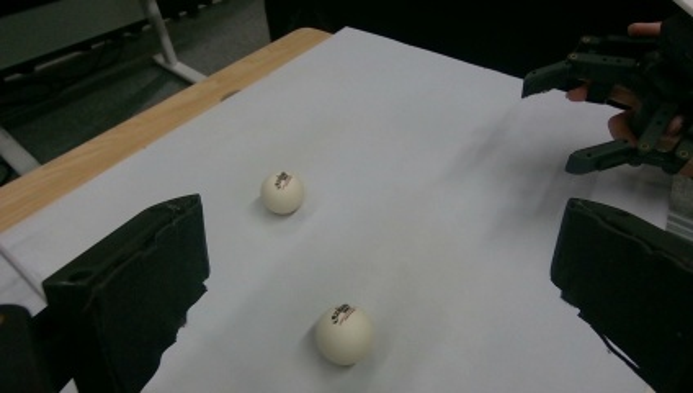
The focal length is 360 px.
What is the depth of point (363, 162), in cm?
39.2
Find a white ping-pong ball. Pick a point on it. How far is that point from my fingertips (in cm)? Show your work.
Where the fingertips would meet: pixel (376, 220), depth ~ 11.4 cm
White ping-pong ball: pixel (345, 326), depth ~ 23.2 cm
Ahead = object depth - fingertip depth = 23.2 - 11.4 = 11.8 cm
Right of the fingertips ~ -1.0 cm
Down from the fingertips ~ 7.7 cm
Straight-line distance = sqrt(ahead**2 + right**2 + down**2) = sqrt(11.8**2 + (-1.0)**2 + 7.7**2) = 14.1 cm
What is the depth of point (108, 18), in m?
1.459
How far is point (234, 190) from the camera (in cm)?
36.1
